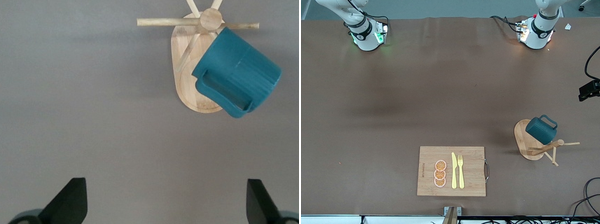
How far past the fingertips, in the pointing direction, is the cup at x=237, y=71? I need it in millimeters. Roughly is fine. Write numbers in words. one hundred eighty-two millimetres
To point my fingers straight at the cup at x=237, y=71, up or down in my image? up
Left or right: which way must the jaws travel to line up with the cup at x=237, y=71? right
